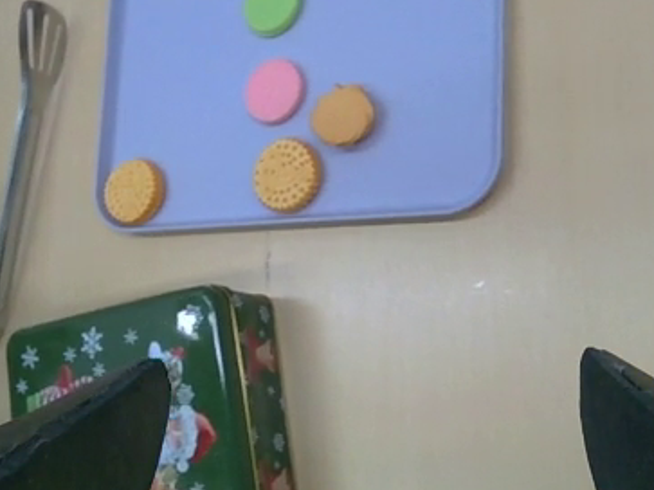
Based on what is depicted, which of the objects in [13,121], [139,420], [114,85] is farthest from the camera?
[13,121]

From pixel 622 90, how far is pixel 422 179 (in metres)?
0.127

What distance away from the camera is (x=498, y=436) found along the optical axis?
0.393 m

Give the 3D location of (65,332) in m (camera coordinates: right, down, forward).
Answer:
(-0.164, 0.056, 0.463)

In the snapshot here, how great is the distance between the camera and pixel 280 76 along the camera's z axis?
495 mm

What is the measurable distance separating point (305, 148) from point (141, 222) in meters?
0.140

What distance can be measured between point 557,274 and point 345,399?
150 millimetres

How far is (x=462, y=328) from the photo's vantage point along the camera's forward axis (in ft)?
1.357

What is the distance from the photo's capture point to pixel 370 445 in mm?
426

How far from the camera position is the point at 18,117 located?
606 mm

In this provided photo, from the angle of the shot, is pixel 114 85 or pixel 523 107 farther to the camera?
pixel 114 85

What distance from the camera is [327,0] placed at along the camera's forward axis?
0.497 m

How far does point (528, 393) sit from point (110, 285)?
12.38 inches

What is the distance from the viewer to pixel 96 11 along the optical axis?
59.6cm

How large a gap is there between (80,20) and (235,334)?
0.327 meters

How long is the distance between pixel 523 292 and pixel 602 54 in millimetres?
146

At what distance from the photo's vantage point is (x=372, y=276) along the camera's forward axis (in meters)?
0.446

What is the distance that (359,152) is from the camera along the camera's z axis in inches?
18.20

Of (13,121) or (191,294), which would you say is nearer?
(191,294)

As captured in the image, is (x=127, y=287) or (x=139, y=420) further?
(x=127, y=287)

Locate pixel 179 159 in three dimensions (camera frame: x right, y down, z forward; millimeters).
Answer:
(-105, -61, 529)

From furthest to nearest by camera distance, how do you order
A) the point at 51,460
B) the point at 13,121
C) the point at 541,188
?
the point at 13,121 > the point at 541,188 > the point at 51,460

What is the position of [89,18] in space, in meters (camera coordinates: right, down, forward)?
(-0.189, -0.181, 0.598)
